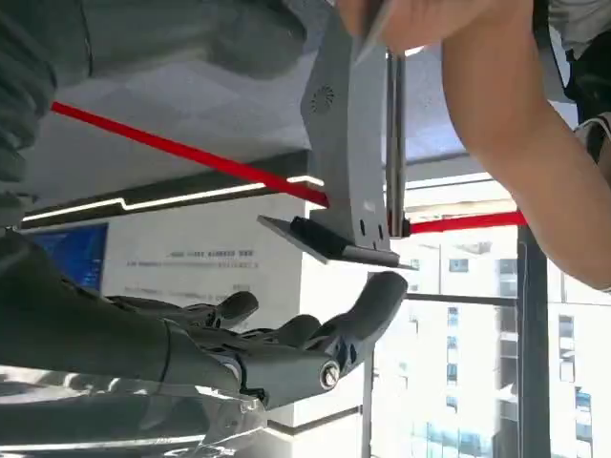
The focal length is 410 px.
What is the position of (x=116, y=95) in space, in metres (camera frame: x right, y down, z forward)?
(-1.222, -0.863, 2.658)

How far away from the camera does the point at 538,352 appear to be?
9.897 ft

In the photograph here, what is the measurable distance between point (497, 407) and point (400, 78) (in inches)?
117.63

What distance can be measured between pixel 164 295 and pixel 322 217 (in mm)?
3781

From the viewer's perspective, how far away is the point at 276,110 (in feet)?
9.08

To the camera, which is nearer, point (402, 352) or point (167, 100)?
point (167, 100)

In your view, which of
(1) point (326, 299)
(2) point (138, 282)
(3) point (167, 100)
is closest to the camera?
(3) point (167, 100)

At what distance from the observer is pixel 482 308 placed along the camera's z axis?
3646 mm

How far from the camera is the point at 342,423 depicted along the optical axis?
3.69m

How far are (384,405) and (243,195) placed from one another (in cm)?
250.1

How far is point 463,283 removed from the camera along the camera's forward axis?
12.505 ft

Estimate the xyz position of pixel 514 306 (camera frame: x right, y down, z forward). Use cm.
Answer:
(175.2, 65.5, 346.0)

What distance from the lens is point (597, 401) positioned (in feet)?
9.18

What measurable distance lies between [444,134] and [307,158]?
44.78 inches

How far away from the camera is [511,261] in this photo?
356.3 cm

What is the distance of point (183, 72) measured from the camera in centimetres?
231.6

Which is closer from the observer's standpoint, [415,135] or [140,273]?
[415,135]

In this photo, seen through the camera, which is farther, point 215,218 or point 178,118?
point 215,218

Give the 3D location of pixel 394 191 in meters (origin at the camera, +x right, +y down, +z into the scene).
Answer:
(0.347, -0.146, 1.611)

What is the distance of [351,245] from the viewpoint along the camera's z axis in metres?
1.19

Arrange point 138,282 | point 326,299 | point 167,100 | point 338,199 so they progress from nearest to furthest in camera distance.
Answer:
point 338,199 < point 167,100 < point 326,299 < point 138,282

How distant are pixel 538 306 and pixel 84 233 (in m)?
5.95

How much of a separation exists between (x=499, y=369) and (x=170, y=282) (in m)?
3.39
